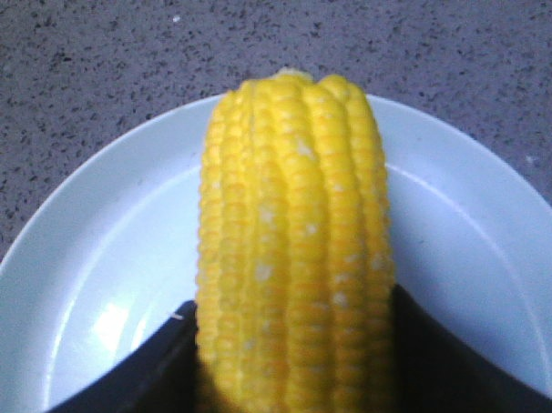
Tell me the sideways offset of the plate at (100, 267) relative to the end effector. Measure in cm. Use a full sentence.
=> To be in line with the plate, the fingertips should slide 6.6cm left.
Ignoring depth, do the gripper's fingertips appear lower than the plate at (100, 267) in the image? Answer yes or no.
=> Yes.
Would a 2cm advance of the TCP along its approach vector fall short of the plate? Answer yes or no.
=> yes
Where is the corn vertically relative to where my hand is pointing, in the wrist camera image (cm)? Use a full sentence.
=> From the hand camera's perspective, the corn is offset from the gripper centerline by 2.5cm up.
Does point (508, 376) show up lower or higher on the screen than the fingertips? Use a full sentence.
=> In the camera image, point (508, 376) appears lower than the fingertips.
